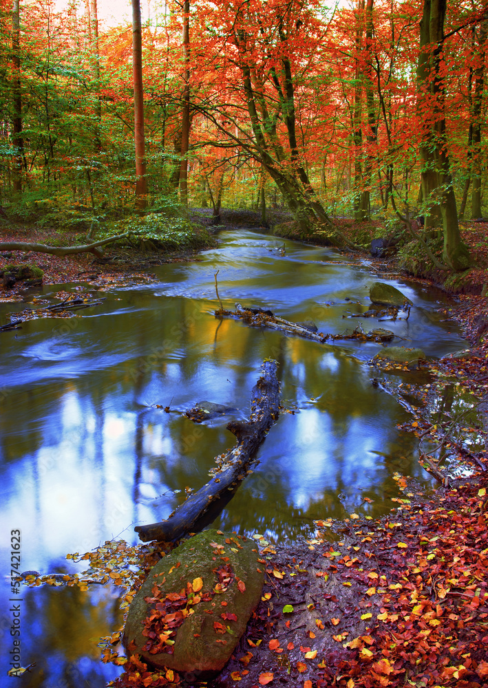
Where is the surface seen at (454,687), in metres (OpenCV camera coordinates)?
(1.21, 1.98, 2.38)

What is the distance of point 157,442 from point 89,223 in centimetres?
1616

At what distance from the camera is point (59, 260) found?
1612 cm

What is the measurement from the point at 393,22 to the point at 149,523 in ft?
59.0

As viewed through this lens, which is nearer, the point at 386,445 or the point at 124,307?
the point at 386,445

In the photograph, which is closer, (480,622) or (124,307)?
(480,622)

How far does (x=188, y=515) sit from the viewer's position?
438 centimetres

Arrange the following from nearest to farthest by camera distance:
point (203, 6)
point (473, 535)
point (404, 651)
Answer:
point (404, 651) < point (473, 535) < point (203, 6)

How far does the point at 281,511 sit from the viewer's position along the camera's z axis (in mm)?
4707

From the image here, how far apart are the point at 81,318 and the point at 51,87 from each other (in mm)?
13145

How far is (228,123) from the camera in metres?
19.8

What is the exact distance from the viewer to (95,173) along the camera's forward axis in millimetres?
18641

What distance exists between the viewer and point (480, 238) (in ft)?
48.8

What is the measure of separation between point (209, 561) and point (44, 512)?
2.31m

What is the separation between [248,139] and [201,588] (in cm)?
2236

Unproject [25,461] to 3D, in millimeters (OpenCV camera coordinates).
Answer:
(-2952, 1588, 5598)

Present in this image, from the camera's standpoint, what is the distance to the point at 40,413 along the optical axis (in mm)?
6891

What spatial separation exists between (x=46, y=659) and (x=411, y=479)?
4.11 metres

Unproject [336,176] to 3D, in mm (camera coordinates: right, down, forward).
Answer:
(8534, -15507, 38281)

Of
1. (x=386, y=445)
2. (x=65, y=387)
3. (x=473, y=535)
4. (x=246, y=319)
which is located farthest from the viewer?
(x=246, y=319)

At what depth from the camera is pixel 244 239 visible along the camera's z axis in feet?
90.2

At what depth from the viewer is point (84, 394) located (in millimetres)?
7590

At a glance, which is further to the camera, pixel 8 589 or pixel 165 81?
pixel 165 81
